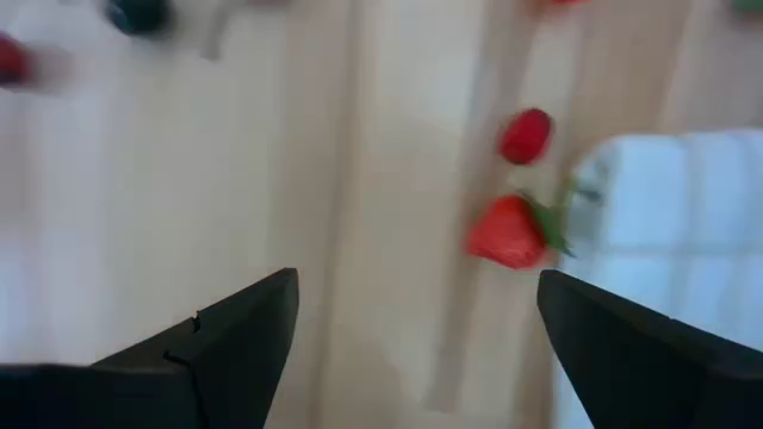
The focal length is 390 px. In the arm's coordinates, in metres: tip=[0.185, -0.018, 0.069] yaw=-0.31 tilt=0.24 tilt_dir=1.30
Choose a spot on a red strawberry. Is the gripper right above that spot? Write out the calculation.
Red strawberry: at (504, 240)
Going straight down, the gripper lands at: (408, 241)
Gap right in the image ≈ 0.041 m
Gap up in the image ≈ 0.004 m
Image right, in the arm's axes = (cos(yaw), sin(yaw)) = (cos(-0.31), sin(-0.31)) = (0.952, -0.305)
Image up, in the arm's axes = (-sin(yaw), cos(yaw)) = (0.305, 0.952)
Move = gap right × image right + gap up × image up = 0.041 × (0.952, -0.305) + 0.004 × (0.305, 0.952) = (0.040, -0.009) m
Target = tip + move = (0.185, -0.018) + (0.040, -0.009) = (0.225, -0.027) m
Length of the move = √(0.040² + (-0.009)²) = 0.041 m
Lined up (within 0.02 m)? 0.041 ≥ 0.02, so no
